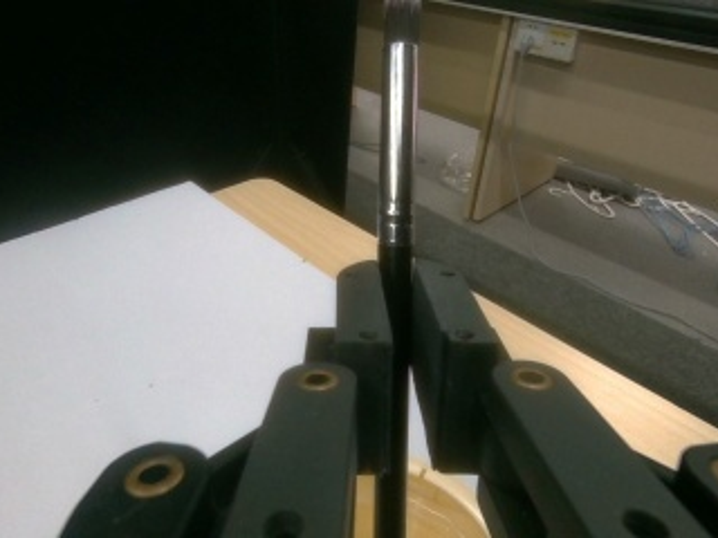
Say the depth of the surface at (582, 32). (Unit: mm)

The depth of the surface at (582, 32) is 1252 mm.

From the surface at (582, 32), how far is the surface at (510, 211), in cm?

As the crow flies, the surface at (582, 32) to the surface at (510, 211) is 67.6 cm.

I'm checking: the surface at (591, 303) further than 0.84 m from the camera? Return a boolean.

True

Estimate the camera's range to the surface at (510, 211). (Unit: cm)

The estimated depth of the surface at (510, 211) from the camera is 180.0 cm.

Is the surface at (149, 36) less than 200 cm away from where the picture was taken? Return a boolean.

True

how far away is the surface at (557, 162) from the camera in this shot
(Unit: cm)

The range from the camera to the surface at (557, 162) is 198.9 cm.

